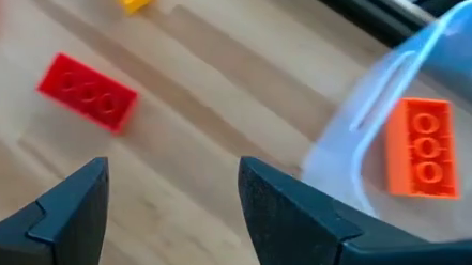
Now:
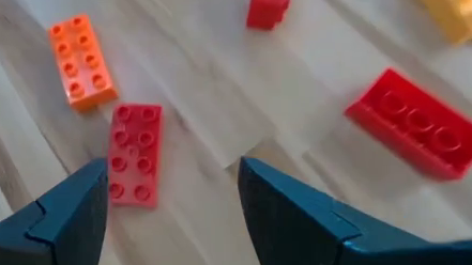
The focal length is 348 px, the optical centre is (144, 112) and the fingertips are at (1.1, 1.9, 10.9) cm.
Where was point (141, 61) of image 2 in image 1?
out of view
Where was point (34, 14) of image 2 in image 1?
out of view
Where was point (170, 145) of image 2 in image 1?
out of view
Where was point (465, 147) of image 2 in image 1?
[119, 109]
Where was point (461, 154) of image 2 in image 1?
[116, 115]
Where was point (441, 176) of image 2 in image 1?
[113, 134]
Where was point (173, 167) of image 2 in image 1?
out of view
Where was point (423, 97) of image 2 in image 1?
[88, 73]
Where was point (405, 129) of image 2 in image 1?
[75, 103]
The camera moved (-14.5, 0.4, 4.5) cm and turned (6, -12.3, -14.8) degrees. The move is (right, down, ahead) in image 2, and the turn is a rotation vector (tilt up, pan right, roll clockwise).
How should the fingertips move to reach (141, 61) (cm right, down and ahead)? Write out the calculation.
Match in image 1: out of view, so can't triangulate
Depth by eye ≈ 25.6 cm
Right of the camera = (x - centre x) · depth / focal length = (141 - 144) · 25.6 / 348 = -0.2 cm
Down from the camera = (y - centre y) · depth / focal length = (61 - 112) · 25.6 / 348 = -3.8 cm
From the fingertips = (right, down, depth) - fingertips = (-0.2, -3.8, 25.6) - (1.1, 1.9, 10.9) = (-1.3, -5.7, 14.7) cm
Between the fingers? no
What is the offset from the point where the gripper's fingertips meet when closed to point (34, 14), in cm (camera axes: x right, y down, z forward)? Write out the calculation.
Match in image 1: out of view, so can't triangulate
Depth by eye ≈ 28.2 cm
Right of the camera = (x - centre x) · depth / focal length = (34 - 144) · 28.2 / 348 = -8.9 cm
Down from the camera = (y - centre y) · depth / focal length = (14 - 112) · 28.2 / 348 = -7.9 cm
From the fingertips = (right, down, depth) - fingertips = (-8.9, -7.9, 28.2) - (1.1, 1.9, 10.9) = (-10.0, -9.8, 17.3) cm
Between the fingers? no
